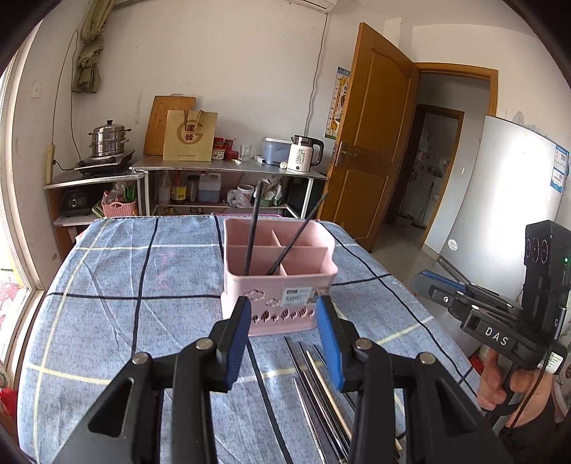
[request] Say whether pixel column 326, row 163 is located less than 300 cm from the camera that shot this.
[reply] yes
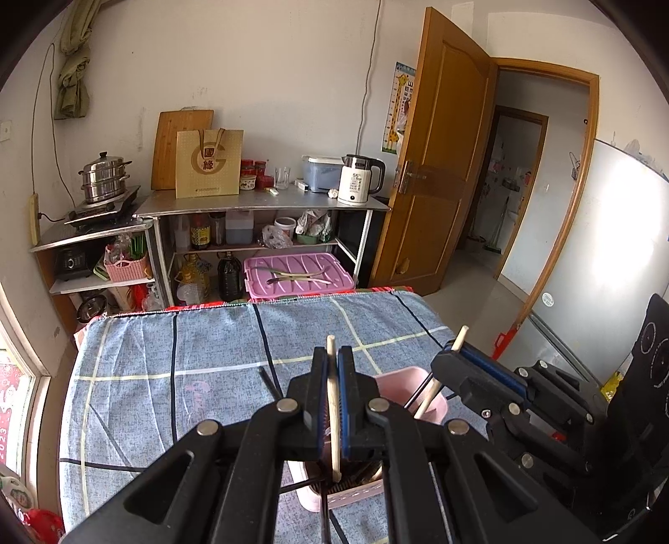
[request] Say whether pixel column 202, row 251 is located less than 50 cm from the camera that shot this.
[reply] no
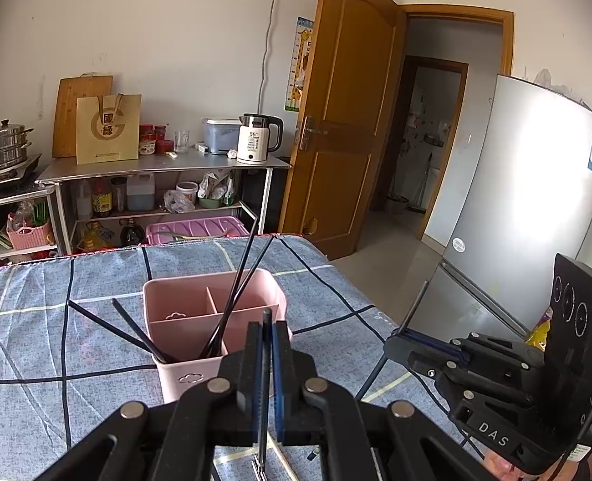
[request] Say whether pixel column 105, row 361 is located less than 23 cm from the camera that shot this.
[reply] no
